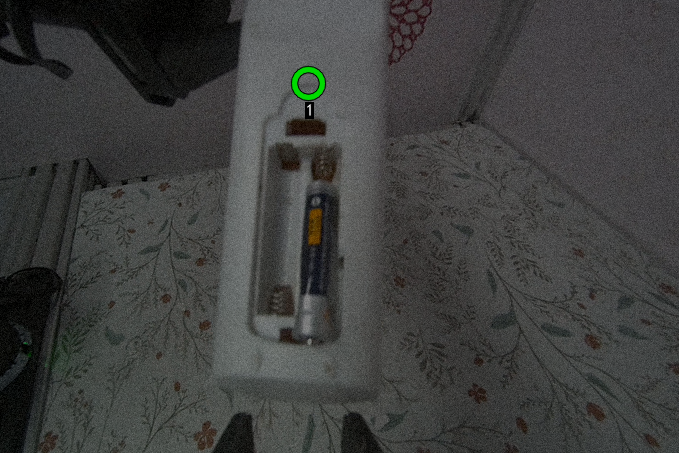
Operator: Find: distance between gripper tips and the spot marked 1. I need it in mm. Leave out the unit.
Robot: 98
